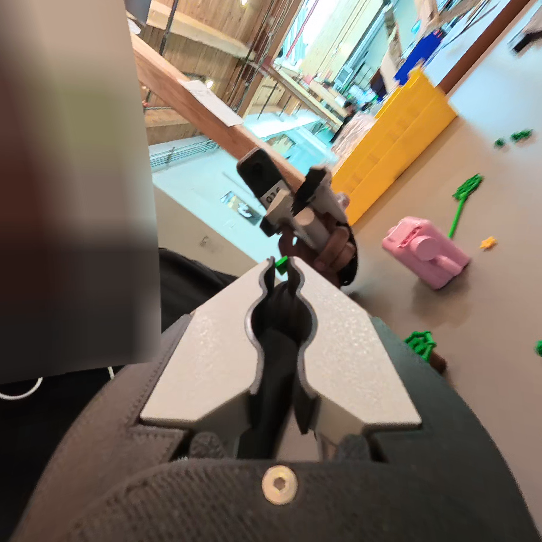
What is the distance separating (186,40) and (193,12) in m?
0.317

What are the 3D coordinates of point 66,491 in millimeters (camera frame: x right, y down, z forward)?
(-37, 40, 52)

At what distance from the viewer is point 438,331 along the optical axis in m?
0.192

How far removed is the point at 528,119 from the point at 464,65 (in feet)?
1.750

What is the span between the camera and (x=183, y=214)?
431.5cm

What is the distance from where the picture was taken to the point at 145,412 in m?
0.065

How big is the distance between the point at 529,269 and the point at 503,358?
59 mm

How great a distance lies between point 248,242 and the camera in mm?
4643

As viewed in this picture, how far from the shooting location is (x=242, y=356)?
3.09 inches

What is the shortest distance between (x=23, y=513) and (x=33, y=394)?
8.2 centimetres

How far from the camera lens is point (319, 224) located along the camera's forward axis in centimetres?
32.6

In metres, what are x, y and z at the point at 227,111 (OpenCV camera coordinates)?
(-0.303, -1.116, 2.112)

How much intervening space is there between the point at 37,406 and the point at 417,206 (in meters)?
0.449

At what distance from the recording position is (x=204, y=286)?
0.426m

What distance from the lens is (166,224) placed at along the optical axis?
4.371 metres

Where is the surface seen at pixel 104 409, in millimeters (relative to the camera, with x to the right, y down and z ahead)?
(-38, 32, 66)

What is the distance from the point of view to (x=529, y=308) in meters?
0.145

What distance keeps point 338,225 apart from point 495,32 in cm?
67.5
